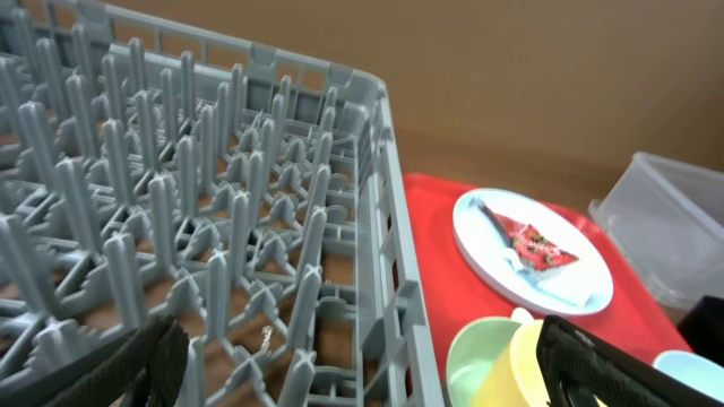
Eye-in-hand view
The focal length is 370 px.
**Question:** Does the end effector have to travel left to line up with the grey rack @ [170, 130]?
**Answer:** yes

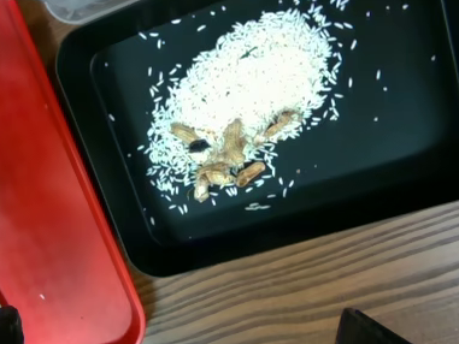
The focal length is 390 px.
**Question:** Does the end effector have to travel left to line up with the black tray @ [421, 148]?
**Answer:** no

